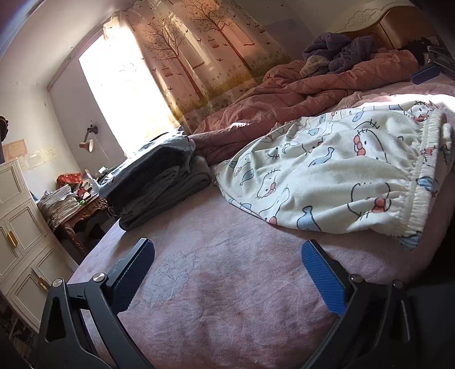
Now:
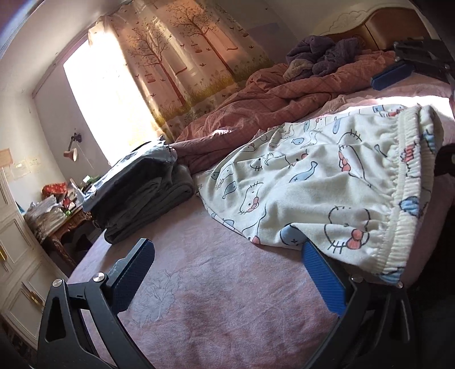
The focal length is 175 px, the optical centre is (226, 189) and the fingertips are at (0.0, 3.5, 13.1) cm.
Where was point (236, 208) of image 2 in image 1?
[253, 193]
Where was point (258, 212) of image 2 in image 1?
[275, 196]
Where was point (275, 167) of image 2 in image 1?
[292, 155]
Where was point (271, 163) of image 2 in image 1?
[288, 151]
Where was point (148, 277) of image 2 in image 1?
[162, 259]
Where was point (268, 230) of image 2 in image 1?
[285, 211]
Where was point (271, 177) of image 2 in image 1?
[288, 165]
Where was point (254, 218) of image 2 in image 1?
[271, 202]
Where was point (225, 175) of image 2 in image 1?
[243, 164]
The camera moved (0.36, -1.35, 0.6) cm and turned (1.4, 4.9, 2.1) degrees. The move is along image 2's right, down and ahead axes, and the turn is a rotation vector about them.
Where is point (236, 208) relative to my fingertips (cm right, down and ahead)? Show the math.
Match in image 1: (253, 193)
Lens distortion: small
With the camera's turn undone = (253, 193) rotated by (-1.4, -4.9, -2.1) degrees = (238, 197)
Parallax in y = 197 − 208 = -11 px
Pixels from centre = 197 − 189 = 8 px
Depth = (focal length × move down − pixels from centre × move ahead) / parallax = (175 × (-1.35) − 8 × 0.6) / (-11) = (-236.25 − 4.8) / (-11) = -241.05 / (-11) = 21.9 cm
Right of the camera = (x − centre x) × depth / focal length = (236 − 226) × 21.9 / 175 = 1.3 cm
Down from the camera = (y − centre y) × depth / focal length = (208 − 189) × 21.9 / 175 = 2.4 cm
Offset = (right, down, depth) − fingertips = (1.3, 2.4, 21.9) − (0.0, 3.5, 13.1) = (1.3, -1.1, 8.8) cm
If I closed now, would that point be between the fingertips? no
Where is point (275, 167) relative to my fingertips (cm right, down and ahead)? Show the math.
Match in image 1: (292, 155)
Lens distortion: small
With the camera's turn undone = (292, 155) rotated by (-1.4, -4.9, -2.1) degrees = (274, 158)
Parallax in y = 158 − 167 = -9 px, too small to triangulate
Depth by eye ≈ 21.1 cm
Right of the camera ≈ 6.1 cm
Down from the camera ≈ -2.7 cm
Offset = (right, down, depth) − fingertips = (6.1, -2.7, 21.1) − (0.0, 3.5, 13.1) = (6.1, -6.2, 8.0) cm
If I closed now, would that point be between the fingertips? no
